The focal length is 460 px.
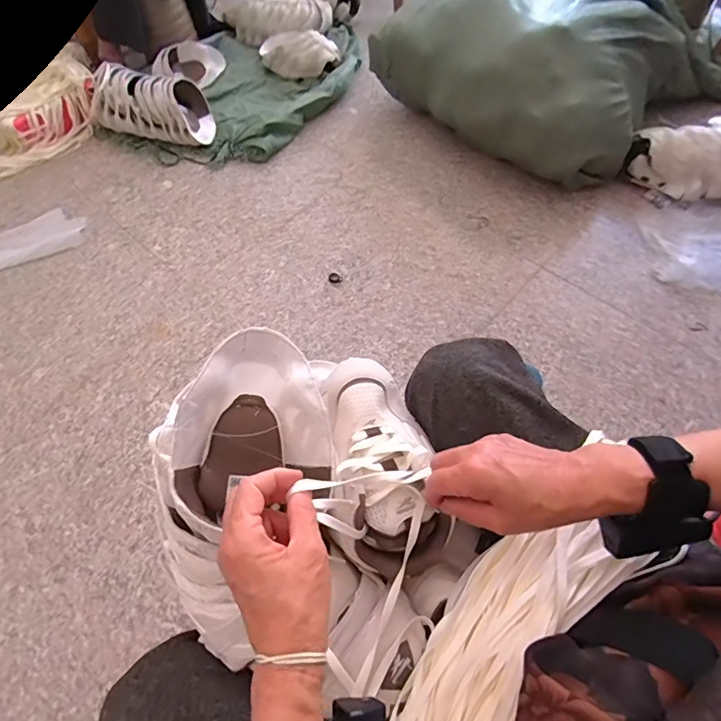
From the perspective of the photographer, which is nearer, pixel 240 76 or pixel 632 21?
pixel 632 21

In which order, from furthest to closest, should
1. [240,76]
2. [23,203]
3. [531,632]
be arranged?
[240,76] → [23,203] → [531,632]

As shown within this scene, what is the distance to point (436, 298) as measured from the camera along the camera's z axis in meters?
1.067

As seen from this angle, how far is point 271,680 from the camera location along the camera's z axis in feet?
0.859

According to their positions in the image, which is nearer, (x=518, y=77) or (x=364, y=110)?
(x=518, y=77)

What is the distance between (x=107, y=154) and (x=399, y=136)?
878 millimetres

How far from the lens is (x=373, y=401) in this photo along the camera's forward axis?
18.43 inches

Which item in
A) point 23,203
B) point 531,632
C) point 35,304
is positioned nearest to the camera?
point 531,632

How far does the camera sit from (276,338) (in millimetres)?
459

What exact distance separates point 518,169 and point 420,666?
46.51 inches

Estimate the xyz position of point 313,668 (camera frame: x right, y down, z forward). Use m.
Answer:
(-0.027, 0.179, 0.266)

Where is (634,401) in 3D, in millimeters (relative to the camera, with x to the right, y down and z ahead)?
(551, 83, 922)

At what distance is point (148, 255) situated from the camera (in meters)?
1.180

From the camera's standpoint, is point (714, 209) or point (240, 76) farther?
point (240, 76)

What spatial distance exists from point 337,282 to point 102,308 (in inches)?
22.29

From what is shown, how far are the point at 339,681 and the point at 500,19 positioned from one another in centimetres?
125.9

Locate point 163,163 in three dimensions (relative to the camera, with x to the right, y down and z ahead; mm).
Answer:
(-583, -583, 1354)

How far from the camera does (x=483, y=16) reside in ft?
3.355

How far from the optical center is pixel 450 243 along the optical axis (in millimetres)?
1148

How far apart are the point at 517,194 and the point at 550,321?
40.4 centimetres

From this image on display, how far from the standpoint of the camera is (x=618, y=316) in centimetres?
101.9

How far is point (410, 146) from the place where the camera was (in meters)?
1.326

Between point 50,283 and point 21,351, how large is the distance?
7.88 inches
